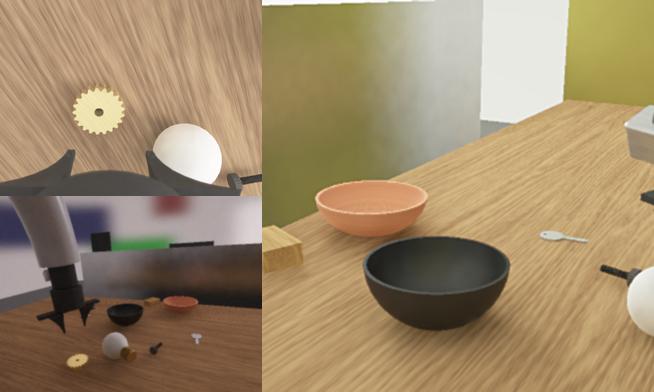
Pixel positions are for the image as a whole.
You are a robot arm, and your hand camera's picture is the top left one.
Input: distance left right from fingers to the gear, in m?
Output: 0.011 left
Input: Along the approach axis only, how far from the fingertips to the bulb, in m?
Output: 0.034
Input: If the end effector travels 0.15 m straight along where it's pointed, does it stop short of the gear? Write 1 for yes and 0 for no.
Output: 0
